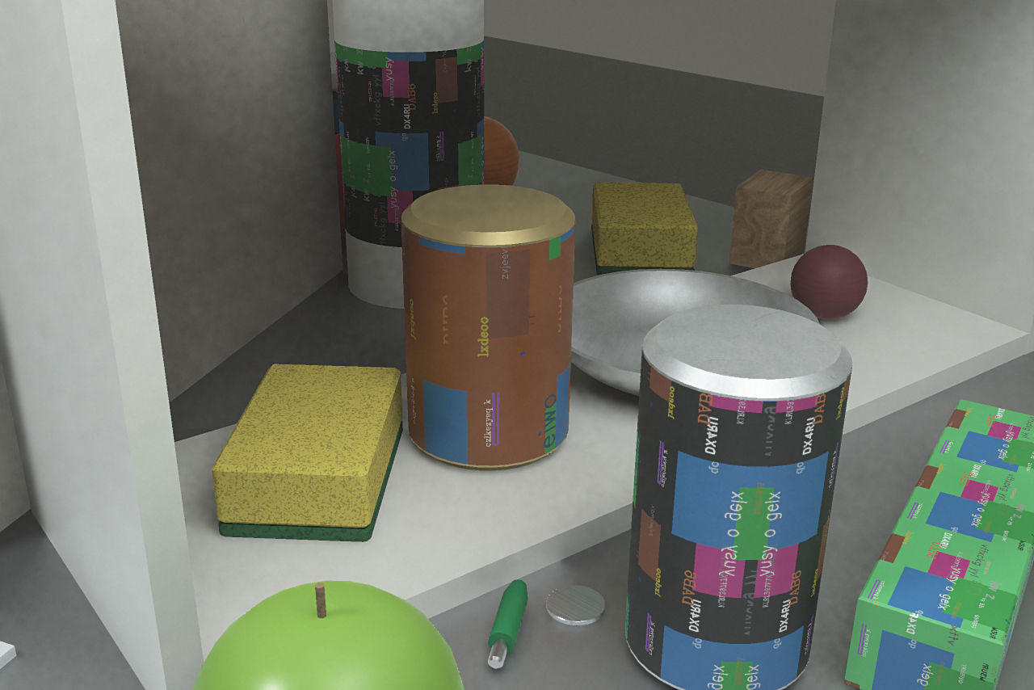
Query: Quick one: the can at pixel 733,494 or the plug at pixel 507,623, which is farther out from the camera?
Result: the plug
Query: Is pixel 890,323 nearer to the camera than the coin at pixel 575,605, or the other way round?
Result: the coin at pixel 575,605
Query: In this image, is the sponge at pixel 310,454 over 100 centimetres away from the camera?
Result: no
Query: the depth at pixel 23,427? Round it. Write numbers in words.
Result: forty-five centimetres
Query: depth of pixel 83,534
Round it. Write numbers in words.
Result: forty-one centimetres
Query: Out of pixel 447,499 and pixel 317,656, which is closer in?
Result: pixel 317,656
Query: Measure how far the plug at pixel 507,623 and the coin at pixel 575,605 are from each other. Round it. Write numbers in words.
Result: three centimetres
